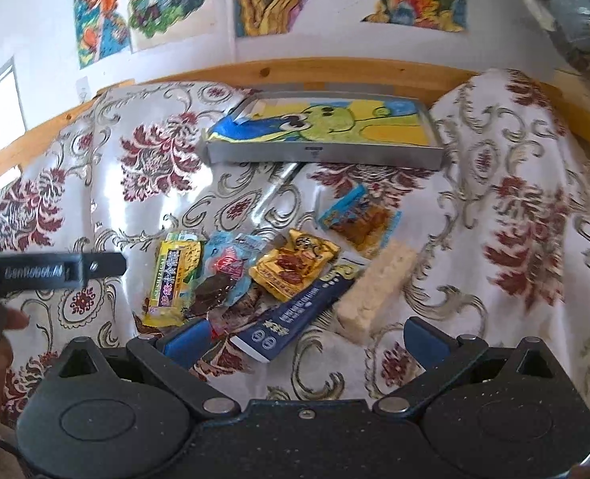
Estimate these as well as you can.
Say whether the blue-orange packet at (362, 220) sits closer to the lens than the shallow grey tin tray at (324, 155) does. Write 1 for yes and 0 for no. 1
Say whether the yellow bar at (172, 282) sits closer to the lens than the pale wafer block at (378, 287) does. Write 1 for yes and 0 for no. 0
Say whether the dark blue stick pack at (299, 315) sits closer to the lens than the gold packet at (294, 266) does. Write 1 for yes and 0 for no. 1
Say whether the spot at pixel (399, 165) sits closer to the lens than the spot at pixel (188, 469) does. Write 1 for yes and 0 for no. 0
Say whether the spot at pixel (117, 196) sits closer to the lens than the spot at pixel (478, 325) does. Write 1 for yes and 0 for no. 0
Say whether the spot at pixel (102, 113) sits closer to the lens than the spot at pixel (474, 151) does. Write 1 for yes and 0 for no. 0
